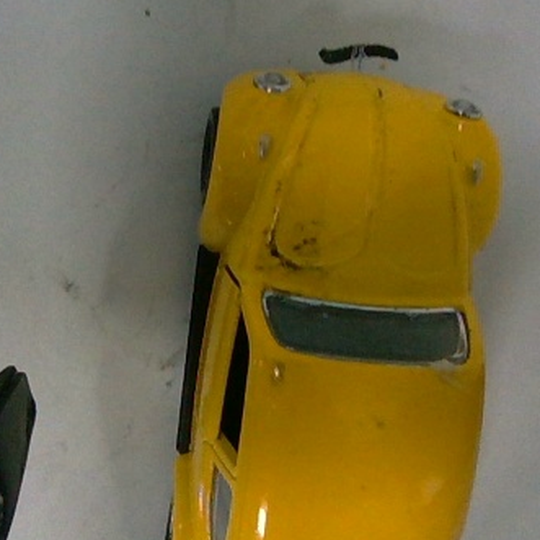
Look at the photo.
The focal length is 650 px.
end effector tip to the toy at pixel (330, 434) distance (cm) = 2.0
